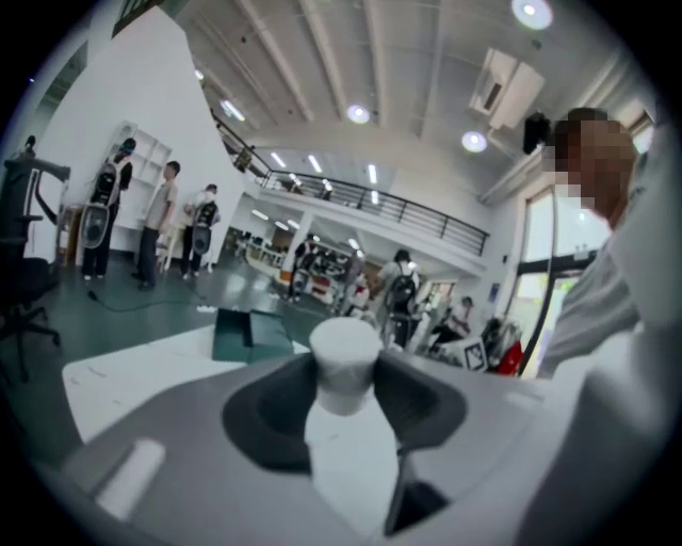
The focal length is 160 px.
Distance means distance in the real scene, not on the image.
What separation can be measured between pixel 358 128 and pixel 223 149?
4595 millimetres

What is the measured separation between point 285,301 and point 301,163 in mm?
7719

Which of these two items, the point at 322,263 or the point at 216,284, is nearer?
the point at 216,284

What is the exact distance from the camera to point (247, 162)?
4444 mm

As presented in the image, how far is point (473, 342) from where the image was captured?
25.2cm

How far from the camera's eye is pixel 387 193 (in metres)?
4.21

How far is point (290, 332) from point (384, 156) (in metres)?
5.55

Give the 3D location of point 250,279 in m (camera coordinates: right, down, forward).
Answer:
(-2.324, 0.189, 3.746)

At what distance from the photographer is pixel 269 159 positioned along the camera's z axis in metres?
7.61

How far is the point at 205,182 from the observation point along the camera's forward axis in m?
2.27

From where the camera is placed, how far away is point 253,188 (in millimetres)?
4799

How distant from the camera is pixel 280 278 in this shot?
4.19 metres

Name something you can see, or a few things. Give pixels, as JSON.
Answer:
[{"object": "small white cylinder", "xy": [344, 359]}]

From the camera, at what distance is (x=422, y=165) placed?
412.9 cm

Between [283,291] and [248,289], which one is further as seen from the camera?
[283,291]

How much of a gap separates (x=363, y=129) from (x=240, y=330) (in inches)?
263.07

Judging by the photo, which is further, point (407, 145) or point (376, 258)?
point (376, 258)

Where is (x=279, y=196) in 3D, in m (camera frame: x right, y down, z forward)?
(-2.123, -2.566, 4.928)
